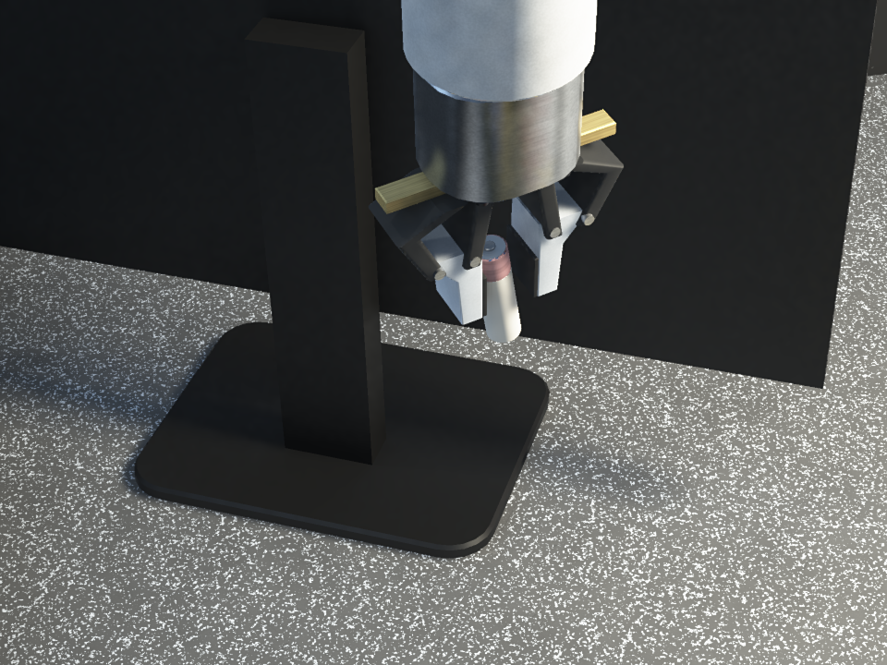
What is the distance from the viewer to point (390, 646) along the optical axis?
0.926m

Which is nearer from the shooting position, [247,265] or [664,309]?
[664,309]

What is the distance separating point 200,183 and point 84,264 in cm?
26.9

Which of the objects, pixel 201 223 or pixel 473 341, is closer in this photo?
pixel 201 223

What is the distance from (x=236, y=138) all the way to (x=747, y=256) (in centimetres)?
28.1

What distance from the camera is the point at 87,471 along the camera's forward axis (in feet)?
3.424

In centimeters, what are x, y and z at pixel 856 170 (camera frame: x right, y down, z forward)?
(30.5, -12.0, 129.4)

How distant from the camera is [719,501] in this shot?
101.0cm

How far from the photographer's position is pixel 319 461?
1031 millimetres

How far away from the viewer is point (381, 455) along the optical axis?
1034 mm

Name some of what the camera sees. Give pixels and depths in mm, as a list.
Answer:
- battery (500,292): 692 mm

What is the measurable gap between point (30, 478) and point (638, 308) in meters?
0.378

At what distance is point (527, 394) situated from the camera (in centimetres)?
107.7

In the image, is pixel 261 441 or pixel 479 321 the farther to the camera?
pixel 261 441

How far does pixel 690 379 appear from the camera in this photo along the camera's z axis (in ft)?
3.614

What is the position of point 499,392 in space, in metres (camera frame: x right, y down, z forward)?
(0.034, 0.037, 1.079)

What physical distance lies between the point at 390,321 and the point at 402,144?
0.254m

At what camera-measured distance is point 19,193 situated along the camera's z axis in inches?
40.31
